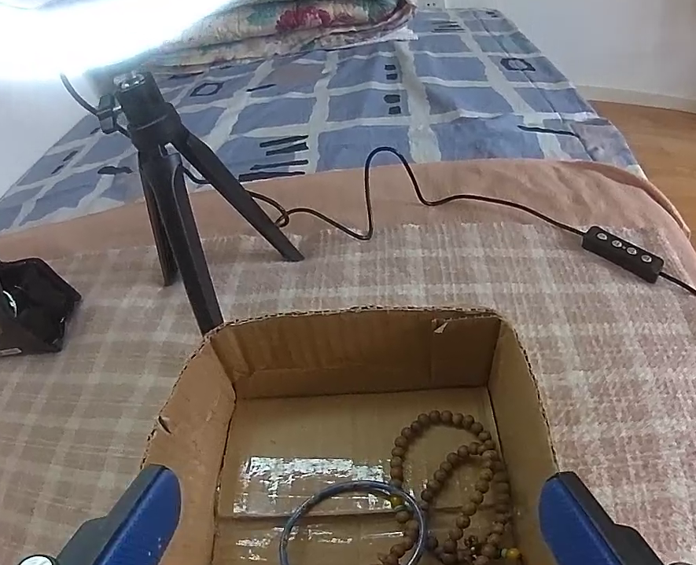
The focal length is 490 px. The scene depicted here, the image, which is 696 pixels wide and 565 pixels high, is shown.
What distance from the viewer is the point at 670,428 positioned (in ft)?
0.757

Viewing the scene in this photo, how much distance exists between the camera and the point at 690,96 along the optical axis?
1325 mm

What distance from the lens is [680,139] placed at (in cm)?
119.1

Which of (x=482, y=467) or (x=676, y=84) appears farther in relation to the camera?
(x=676, y=84)

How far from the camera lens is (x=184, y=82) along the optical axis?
0.945 metres

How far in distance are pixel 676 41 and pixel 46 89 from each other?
1.823 meters

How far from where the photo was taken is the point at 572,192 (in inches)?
16.69

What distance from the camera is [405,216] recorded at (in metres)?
0.421

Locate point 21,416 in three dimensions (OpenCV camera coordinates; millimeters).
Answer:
(-258, 97, 307)

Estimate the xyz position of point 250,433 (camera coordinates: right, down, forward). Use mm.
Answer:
(-57, 87, 269)

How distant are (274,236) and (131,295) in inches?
5.49

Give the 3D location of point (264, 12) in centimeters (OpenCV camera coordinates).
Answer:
(-17.8, -58.3, 91.5)

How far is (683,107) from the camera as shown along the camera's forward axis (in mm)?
1354

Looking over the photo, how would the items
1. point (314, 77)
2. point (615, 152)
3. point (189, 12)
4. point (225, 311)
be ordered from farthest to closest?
point (314, 77)
point (615, 152)
point (225, 311)
point (189, 12)

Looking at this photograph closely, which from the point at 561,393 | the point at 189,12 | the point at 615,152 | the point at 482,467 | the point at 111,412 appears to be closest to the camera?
the point at 189,12

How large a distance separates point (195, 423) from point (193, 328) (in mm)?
126

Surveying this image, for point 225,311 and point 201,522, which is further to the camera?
point 225,311

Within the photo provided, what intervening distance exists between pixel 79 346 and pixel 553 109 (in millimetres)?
660

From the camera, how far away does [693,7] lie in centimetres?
111.0

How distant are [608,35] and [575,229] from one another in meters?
1.353

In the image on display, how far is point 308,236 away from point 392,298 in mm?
111

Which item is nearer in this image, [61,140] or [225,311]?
[225,311]

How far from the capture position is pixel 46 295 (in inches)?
14.02
